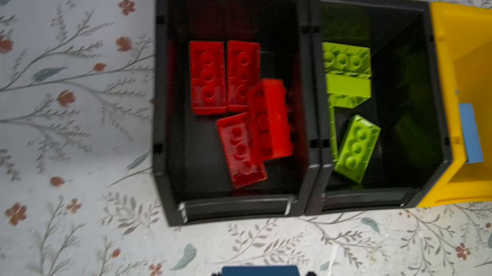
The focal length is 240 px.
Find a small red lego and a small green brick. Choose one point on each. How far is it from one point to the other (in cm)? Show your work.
Small red lego: at (247, 168), depth: about 22.6 cm
Small green brick: at (357, 146), depth: about 25.7 cm
Gap in the image plane: about 11.9 cm
Depth gap = 25.7 - 22.6 = 3.1 cm
Straight-line distance = sqrt(gap in the image plane^2 + depth gap^2) = sqrt(11.9^2 + 3.1^2) = 12.3 cm
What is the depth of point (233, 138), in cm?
22.5
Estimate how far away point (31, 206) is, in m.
0.21
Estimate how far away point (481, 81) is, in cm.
26.7
